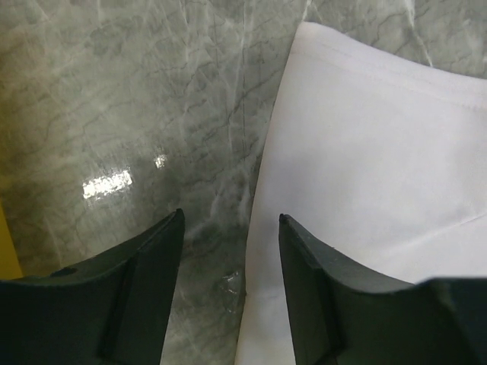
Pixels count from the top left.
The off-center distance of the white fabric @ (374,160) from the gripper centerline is 8.1 cm to the right.
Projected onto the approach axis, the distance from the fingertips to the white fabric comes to 3.8 cm.
